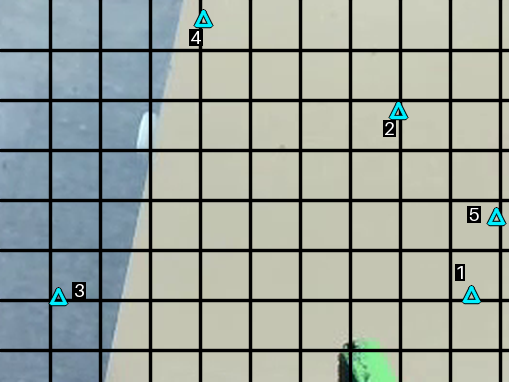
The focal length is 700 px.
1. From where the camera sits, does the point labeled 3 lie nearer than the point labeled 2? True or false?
False
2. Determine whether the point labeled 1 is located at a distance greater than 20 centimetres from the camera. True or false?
True
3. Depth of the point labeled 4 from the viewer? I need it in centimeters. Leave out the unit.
44.1
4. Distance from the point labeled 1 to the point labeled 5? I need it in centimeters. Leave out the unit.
5.5
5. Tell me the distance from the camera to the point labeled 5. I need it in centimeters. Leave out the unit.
43.7
